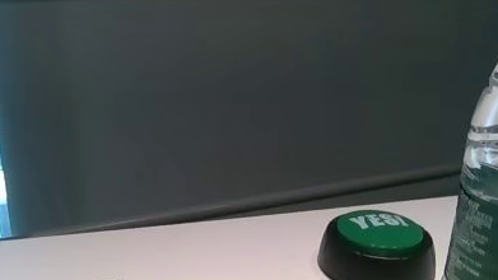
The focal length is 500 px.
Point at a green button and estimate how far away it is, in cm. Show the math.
Location: (378, 233)
Opposite edges: (336, 226), (422, 239)
Span in pixels = sqrt((422 - 336)**2 + (239 - 226)**2) = 87 px
Physical span ~ 6.0 cm
Depth = focal length * physical span / span in pixels = 500 * 6.0 / 87 = 34.5 cm
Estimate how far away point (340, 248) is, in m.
0.363
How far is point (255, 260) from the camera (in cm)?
40.4
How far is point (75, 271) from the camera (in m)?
0.395
